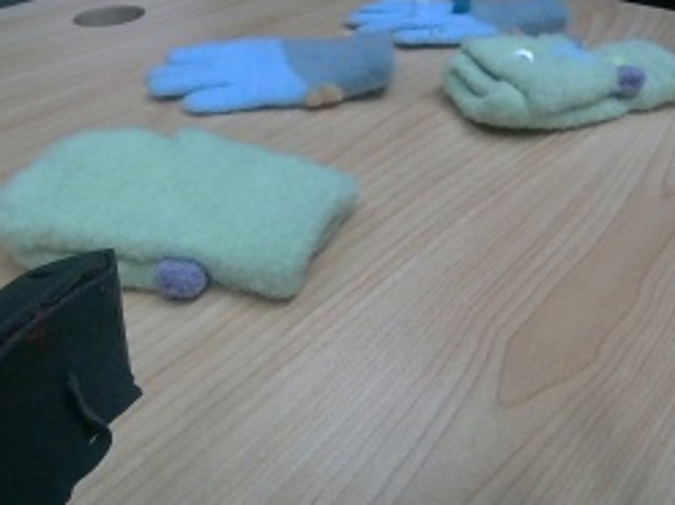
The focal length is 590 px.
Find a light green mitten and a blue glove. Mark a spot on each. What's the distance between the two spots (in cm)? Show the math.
Light green mitten: pixel (217, 208), depth: about 19.8 cm
Blue glove: pixel (252, 72), depth: about 31.0 cm
Offset in the image plane: about 8.0 cm
Depth offset = 31.0 - 19.8 = 11.2 cm
Distance = sqrt(offset in the image plane^2 + depth offset^2) = sqrt(8.0^2 + 11.2^2) = 13.8 cm
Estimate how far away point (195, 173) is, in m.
0.213
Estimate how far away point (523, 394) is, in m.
0.157
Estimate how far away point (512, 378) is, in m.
0.161
